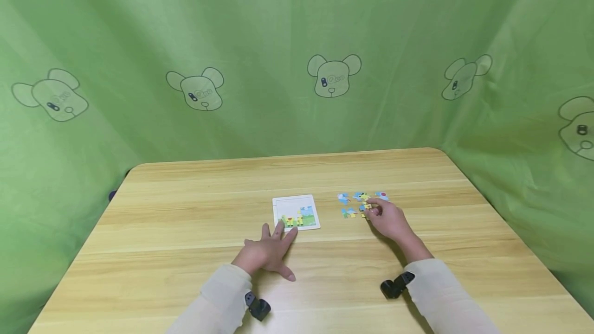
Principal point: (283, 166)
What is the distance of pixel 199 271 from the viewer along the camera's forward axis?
478mm

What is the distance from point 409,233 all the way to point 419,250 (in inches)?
1.69

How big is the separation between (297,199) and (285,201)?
3.4cm

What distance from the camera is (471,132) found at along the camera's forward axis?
60.7 cm

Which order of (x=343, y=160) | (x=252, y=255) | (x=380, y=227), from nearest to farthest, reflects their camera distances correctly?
(x=252, y=255), (x=380, y=227), (x=343, y=160)

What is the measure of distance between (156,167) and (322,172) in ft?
1.716

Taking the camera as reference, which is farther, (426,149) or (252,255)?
(426,149)

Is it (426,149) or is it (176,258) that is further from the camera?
(426,149)

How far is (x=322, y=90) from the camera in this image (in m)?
0.559

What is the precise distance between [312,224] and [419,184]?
0.330m

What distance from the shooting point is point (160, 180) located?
26.58 inches

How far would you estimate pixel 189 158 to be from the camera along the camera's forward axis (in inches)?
28.77

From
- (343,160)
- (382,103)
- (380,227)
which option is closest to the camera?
(380,227)

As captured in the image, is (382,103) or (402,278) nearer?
(402,278)

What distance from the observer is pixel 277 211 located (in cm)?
57.9

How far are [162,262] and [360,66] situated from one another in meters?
0.664

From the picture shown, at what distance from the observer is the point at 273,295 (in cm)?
44.0

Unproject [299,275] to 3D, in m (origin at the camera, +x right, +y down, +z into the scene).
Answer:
(0.033, 0.251, 0.463)

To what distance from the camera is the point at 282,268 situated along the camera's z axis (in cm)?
45.1

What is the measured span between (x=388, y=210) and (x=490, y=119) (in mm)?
367

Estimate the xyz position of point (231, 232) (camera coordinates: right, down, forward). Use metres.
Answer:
(-0.125, 0.179, 0.539)

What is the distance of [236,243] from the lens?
1.705 feet

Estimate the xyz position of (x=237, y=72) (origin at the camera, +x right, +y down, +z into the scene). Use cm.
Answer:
(-10.3, -23.1, 50.2)
